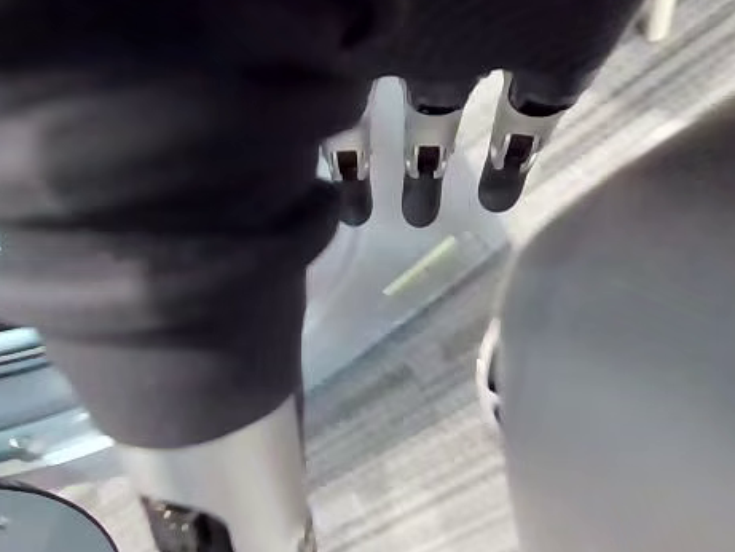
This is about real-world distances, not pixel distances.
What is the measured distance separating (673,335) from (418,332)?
42.6 cm

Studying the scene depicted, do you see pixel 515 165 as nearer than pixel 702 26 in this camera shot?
Yes

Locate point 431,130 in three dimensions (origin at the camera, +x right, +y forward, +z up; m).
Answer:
(0.019, 0.140, 0.042)

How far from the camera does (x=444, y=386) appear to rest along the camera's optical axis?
0.55m

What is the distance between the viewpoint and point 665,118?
19.49 inches

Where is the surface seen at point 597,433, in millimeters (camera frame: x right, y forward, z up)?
(78, 161, -53)

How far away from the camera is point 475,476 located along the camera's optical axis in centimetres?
52.8

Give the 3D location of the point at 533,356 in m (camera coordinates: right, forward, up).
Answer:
(0.063, 0.181, -0.031)

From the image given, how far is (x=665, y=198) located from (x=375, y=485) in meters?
0.53

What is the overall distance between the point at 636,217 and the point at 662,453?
73 millimetres

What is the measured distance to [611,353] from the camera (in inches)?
6.45

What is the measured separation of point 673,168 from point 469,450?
0.47 metres

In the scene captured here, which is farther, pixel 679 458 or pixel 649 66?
pixel 649 66

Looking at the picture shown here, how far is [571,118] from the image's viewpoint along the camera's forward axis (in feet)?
1.75

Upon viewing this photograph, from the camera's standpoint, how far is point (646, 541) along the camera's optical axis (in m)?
0.14

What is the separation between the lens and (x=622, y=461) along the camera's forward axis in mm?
152

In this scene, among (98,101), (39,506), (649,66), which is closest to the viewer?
(98,101)

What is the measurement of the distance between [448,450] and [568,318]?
44.5 cm

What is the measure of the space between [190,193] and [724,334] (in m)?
0.16

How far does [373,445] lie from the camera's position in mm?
579

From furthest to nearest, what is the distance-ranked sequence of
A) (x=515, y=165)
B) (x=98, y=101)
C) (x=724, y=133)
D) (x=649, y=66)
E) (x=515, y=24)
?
(x=649, y=66)
(x=515, y=165)
(x=724, y=133)
(x=515, y=24)
(x=98, y=101)

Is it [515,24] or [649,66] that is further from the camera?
[649,66]

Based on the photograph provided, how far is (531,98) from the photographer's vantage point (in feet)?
0.31
